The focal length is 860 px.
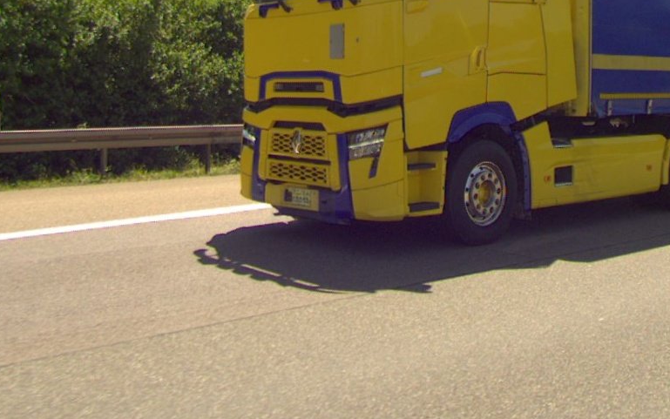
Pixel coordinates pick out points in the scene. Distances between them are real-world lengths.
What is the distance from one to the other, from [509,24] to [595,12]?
1521 millimetres

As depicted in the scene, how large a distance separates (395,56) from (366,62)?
0.40m

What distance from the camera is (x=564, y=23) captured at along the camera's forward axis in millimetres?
8875

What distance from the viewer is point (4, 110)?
1514cm

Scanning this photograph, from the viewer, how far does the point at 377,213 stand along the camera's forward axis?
834 cm

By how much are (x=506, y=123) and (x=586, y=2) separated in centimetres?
157

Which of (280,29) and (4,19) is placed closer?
(280,29)

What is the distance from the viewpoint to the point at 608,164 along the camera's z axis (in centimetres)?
948

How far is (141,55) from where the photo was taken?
52.3 ft

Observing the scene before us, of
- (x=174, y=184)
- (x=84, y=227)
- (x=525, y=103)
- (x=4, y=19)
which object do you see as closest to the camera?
(x=525, y=103)

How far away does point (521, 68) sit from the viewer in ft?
27.8

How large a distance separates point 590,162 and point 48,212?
620 cm

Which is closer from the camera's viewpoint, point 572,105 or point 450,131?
point 450,131

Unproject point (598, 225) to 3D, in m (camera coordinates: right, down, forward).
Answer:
(2.84, 0.15, 9.41)

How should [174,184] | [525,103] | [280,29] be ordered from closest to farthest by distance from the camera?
[525,103], [280,29], [174,184]

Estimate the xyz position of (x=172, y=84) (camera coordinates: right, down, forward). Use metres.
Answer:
(-3.20, -2.39, 16.96)

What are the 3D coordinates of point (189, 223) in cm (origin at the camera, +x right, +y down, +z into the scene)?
(-157, 13, 946)

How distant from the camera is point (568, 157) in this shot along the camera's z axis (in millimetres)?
9034

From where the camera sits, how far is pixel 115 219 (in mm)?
9912

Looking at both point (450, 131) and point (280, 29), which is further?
point (280, 29)

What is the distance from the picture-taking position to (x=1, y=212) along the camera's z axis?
10.3m

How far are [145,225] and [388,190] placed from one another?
9.50 ft

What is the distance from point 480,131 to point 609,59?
2.19m
